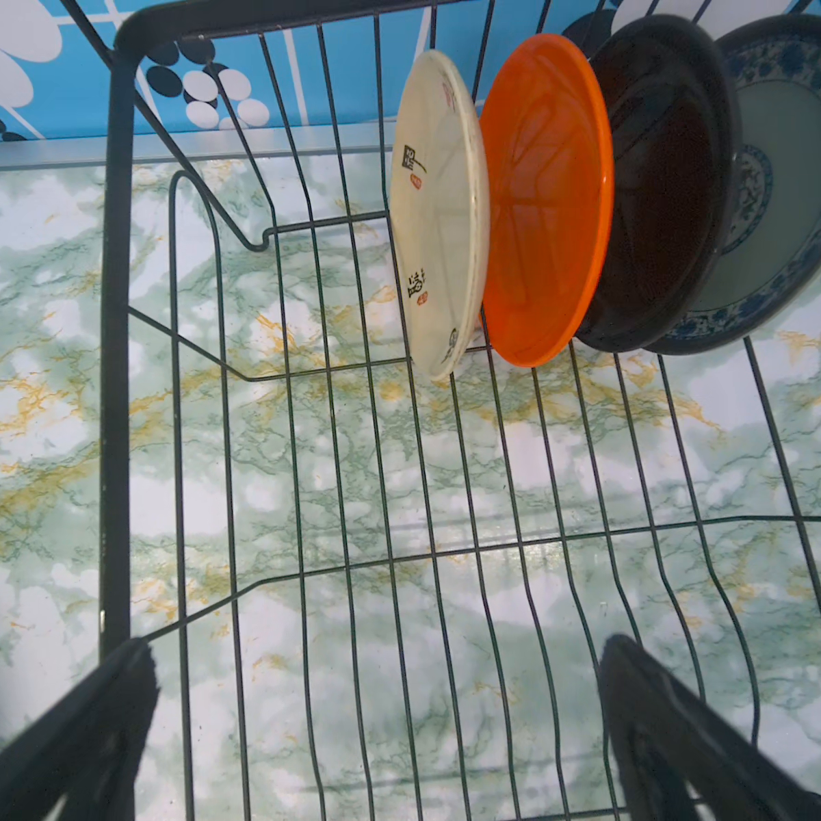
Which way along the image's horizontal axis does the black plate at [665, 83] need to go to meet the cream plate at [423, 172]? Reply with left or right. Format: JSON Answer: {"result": "left"}
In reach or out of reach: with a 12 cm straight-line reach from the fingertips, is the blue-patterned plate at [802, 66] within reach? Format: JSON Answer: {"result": false}
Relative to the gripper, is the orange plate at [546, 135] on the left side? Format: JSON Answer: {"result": false}
